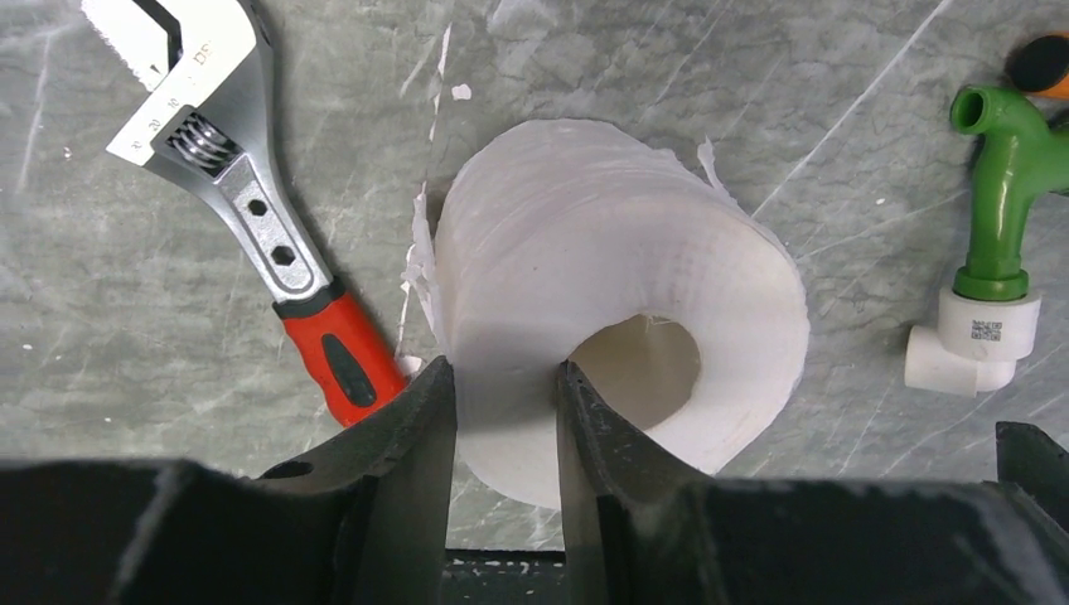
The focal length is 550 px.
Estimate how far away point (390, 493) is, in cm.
6.5
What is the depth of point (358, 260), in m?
0.230
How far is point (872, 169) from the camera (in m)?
0.249
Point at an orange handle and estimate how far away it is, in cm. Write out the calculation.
Position in the image: (332, 330)
Edges: (306, 368), (376, 330)
Size in the image = sqrt((376 - 306)^2 + (368 - 330)^2) = 80 px
True size ≈ 3.4 cm
Depth = focal length * true size / size in the image = 550 * 3.4 / 80 = 23.4 cm
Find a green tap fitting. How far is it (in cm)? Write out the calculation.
Position in the image: (1022, 167)
Edges: (1009, 90), (1009, 300)
Size in the image = 300 - 90 = 210 px
True size ≈ 9.3 cm
Depth = focal length * true size / size in the image = 550 * 9.3 / 210 = 24.4 cm
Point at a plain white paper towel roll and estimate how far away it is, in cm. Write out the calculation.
Position in the image: (591, 240)
Edges: (444, 350), (782, 248)
Size in the image = sqrt((782 - 444)^2 + (350 - 248)^2) = 353 px
True size ≈ 8.8 cm
Depth = focal length * true size / size in the image = 550 * 8.8 / 353 = 13.7 cm
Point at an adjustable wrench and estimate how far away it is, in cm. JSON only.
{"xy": [190, 44], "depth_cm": 17.1}
